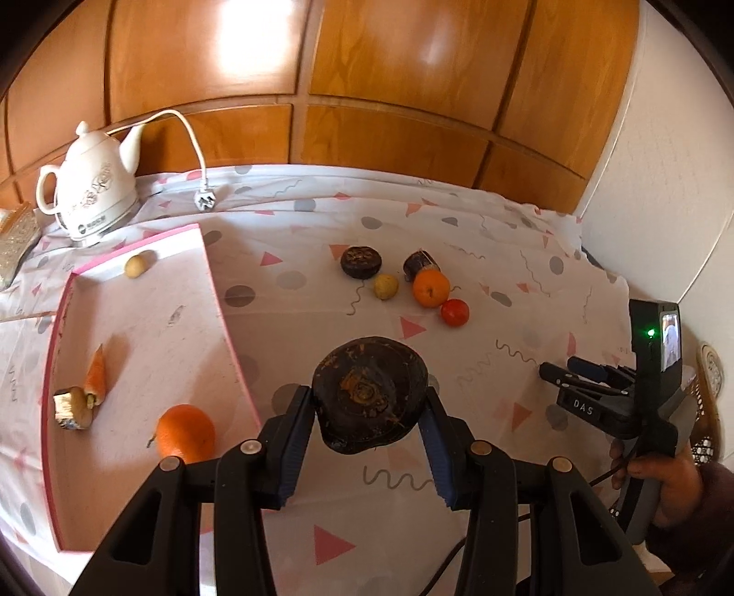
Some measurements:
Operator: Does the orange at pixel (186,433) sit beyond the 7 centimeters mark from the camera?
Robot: Yes
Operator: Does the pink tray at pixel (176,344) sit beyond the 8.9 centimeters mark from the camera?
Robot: Yes
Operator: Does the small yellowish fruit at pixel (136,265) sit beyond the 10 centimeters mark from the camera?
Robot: Yes
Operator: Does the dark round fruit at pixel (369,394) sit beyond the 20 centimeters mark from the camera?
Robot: No
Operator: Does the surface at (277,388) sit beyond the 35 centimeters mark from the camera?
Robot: No
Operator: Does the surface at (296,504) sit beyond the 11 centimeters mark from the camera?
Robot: Yes
